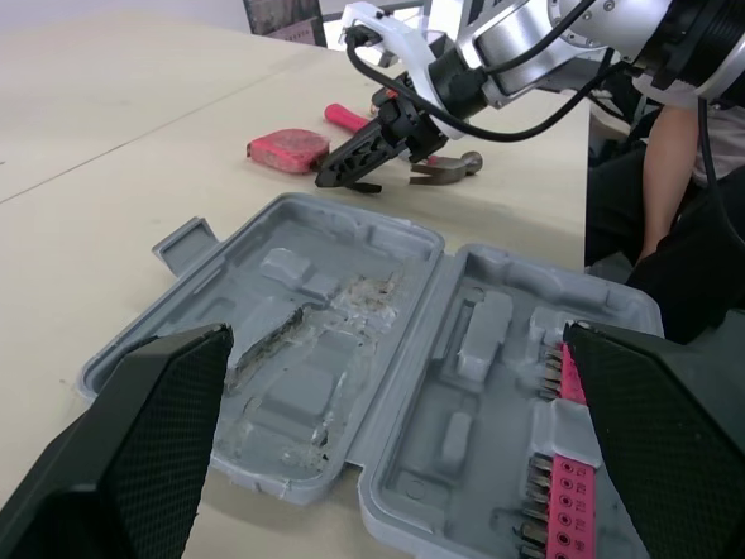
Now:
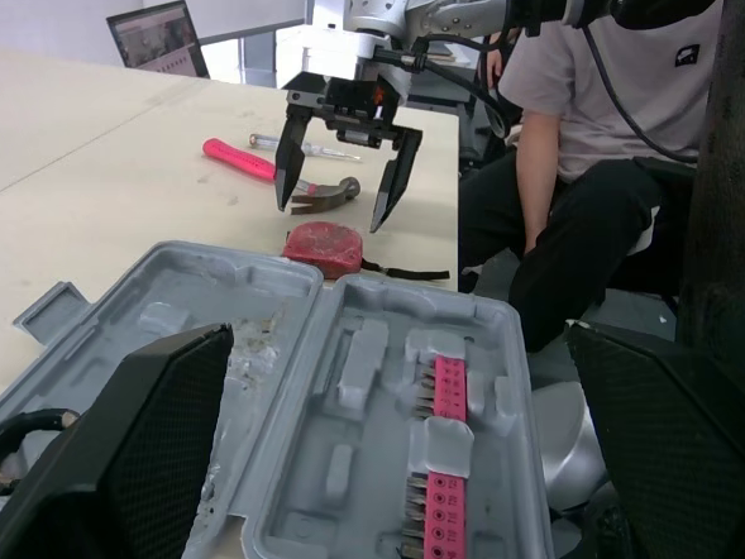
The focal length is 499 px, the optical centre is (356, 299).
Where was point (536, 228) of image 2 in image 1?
[659, 232]
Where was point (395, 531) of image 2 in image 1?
[512, 510]
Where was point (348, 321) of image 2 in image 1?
[468, 292]
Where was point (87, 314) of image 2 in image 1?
[215, 252]
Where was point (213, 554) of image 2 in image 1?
[325, 498]
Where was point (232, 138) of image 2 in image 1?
[353, 105]
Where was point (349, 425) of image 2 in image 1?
[466, 396]
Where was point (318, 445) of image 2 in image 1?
[435, 409]
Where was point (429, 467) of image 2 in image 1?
[555, 450]
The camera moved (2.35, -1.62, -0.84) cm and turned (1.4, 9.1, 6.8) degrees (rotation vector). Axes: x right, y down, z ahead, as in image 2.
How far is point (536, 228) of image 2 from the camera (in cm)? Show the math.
Match in image 1: (659, 232)
Lens distortion: small
Without the rotation = (659, 232) rotated by (-1.4, -9.1, -6.8) degrees = (550, 221)
Parallax in x = 550 - 536 = 14 px
Pixels from centre = 550 - 356 = 194 px
Depth = (focal length * move right - pixels from centre * move ahead) / parallax = (499 * 2.35 - 194 * (-0.84)) / 14 = (1172.65 - (-162.96)) / 14 = 1335.61 / 14 = 95.4 cm
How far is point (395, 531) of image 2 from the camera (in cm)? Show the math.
Match in image 1: (512, 510)
Lens distortion: small
Without the rotation = (512, 510) rotated by (-1.4, -9.1, -6.8) degrees = (453, 501)
Parallax in x = 453 - 395 = 58 px
Pixels from centre = 453 - 356 = 97 px
Depth = (focal length * move right - pixels from centre * move ahead) / parallax = (499 * 2.35 - 97 * (-0.84)) / 58 = (1172.65 - (-81.48)) / 58 = 1254.13 / 58 = 21.6 cm
